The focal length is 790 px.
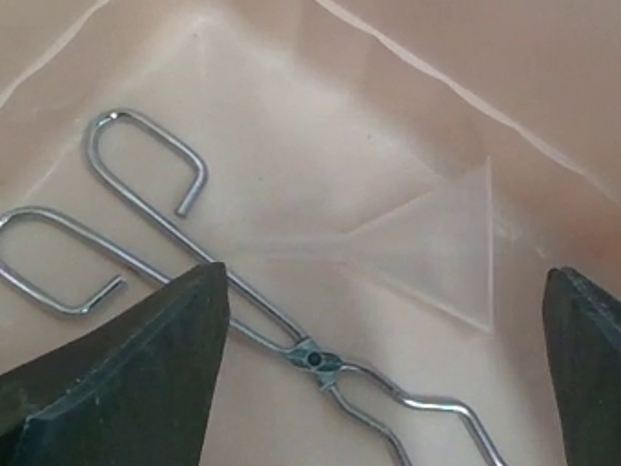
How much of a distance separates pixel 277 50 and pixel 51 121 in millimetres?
90

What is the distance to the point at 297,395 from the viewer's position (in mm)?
279

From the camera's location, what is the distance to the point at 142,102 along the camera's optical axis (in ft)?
1.01

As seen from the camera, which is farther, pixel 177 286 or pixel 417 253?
pixel 417 253

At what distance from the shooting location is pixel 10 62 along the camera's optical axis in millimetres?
254

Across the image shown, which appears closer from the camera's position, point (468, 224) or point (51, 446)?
point (51, 446)

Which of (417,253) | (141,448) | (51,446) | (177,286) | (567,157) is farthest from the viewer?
(417,253)

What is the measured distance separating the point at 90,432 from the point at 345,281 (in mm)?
207

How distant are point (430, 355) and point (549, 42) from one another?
120 millimetres

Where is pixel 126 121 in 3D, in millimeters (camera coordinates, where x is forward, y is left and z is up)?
(305, 69, 43)

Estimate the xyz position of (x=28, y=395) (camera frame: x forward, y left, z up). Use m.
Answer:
(0.090, 0.030, -0.017)

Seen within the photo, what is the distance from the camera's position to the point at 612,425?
0.10m

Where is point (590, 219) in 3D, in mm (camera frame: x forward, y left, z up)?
(287, -107, 5)

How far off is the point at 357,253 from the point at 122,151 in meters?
0.10

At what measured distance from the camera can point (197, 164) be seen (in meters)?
0.30

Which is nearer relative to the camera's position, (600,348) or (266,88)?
(600,348)

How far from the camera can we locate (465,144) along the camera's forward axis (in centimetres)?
30.2

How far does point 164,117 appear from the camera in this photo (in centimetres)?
30.6

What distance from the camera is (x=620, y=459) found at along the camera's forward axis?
0.10 meters

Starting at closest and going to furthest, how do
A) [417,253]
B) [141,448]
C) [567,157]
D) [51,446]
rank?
[51,446] < [141,448] < [567,157] < [417,253]

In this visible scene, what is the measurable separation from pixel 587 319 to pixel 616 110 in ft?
0.48

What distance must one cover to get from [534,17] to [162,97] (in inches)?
5.84

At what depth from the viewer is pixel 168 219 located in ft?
0.96
